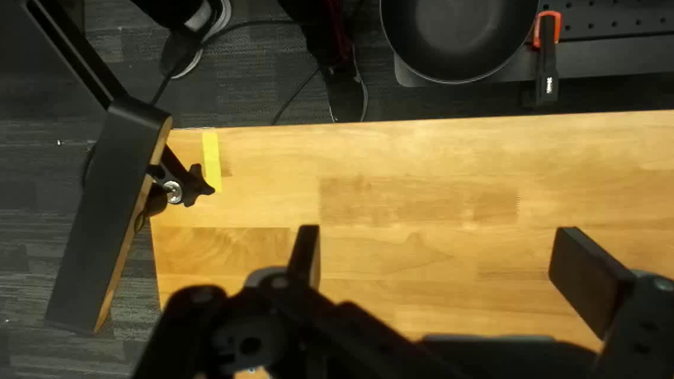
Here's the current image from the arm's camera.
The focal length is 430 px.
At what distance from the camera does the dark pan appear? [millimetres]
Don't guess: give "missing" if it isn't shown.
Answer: 554 mm
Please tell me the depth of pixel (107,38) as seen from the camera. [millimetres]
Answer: 1534 mm
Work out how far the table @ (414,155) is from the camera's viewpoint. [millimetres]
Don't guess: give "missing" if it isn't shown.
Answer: 587 mm
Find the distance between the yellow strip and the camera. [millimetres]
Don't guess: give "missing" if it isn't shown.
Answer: 662 mm
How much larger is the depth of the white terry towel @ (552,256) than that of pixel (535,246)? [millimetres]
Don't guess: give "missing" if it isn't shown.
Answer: missing
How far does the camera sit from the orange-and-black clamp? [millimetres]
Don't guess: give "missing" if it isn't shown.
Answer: 512 mm
